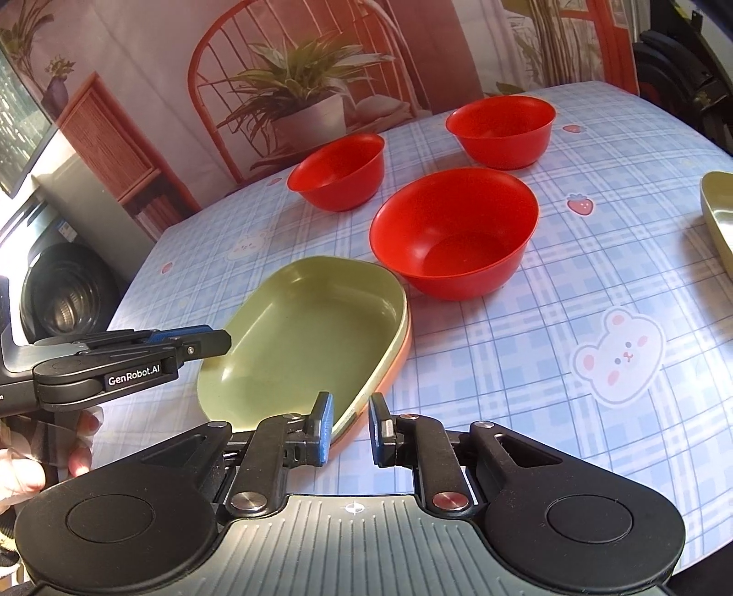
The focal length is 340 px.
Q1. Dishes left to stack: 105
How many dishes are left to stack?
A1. 105 dishes

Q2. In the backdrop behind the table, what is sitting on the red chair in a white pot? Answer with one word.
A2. Plant

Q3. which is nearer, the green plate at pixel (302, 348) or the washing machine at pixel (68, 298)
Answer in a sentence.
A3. In the depth comparison of the green plate at pixel (302, 348) and the washing machine at pixel (68, 298), the closer one is the green plate.

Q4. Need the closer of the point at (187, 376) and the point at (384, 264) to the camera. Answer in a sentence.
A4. Checking the point at (187, 376) against the point at (384, 264), the one with less depth is the point at (384, 264).

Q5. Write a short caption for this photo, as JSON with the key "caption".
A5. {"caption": "Robot grippers reaching toward dishes and bowls on a table with a checked cloth"}

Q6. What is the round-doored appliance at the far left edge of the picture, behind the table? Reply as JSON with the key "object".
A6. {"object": "washing machine"}

